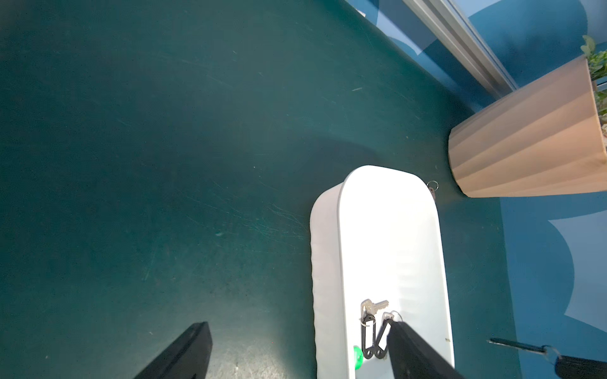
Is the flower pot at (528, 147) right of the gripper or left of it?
Right.
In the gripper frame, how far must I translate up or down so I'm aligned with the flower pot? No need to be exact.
1 cm up.
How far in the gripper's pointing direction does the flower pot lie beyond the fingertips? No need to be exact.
About 25 cm.
